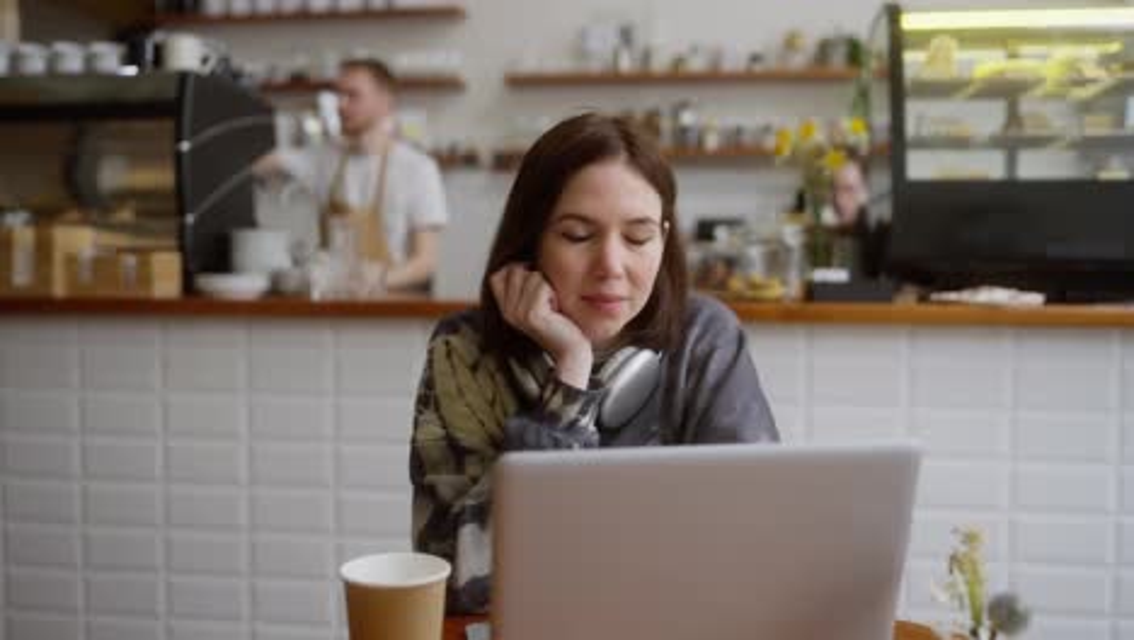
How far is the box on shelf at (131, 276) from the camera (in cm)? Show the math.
Edge pixels: (66, 270), (182, 273)
Actual size ~ 27.0 cm
Apparent size = sqrt((182 - 66)**2 + (273 - 270)**2) = 116 px
Focal length ~ 1000 px
Depth = focal length * actual size / apparent size = 1000 * 27.0 / 116 = 232.8 cm
